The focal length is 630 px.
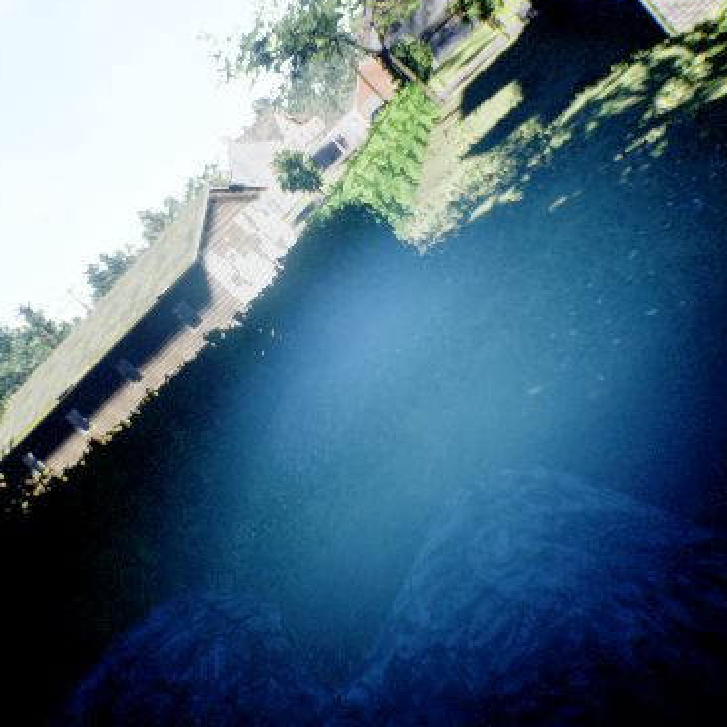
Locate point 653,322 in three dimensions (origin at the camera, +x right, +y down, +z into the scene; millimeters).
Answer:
(2984, -478, 6910)

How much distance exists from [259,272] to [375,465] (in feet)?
77.2

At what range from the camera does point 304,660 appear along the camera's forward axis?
11.5ft

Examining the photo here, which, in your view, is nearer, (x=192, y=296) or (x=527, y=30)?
(x=192, y=296)

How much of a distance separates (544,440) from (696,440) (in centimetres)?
168

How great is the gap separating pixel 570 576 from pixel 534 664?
0.29 m

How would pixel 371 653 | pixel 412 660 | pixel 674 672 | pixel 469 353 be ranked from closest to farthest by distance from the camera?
pixel 674 672 → pixel 412 660 → pixel 371 653 → pixel 469 353

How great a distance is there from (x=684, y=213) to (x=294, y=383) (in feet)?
26.9

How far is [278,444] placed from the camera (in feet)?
42.6

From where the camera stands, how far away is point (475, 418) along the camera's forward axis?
321 inches

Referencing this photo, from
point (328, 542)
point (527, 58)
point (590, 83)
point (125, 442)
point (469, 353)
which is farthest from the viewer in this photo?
point (527, 58)

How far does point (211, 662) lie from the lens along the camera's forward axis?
144 inches

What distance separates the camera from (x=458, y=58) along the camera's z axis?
210ft

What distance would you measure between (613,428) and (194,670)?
167 inches

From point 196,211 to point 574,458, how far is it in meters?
27.2

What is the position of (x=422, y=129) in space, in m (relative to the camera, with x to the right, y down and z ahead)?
(3.07, -12.51, 32.60)

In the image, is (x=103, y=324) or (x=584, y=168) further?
(x=103, y=324)

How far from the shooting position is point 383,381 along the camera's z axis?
1134 centimetres

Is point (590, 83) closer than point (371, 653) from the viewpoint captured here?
No

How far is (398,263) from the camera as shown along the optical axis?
42.5 feet

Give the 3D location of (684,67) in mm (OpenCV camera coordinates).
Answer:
(5644, -5275, 11207)

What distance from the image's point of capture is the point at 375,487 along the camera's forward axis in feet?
28.9

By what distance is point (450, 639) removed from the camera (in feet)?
6.54
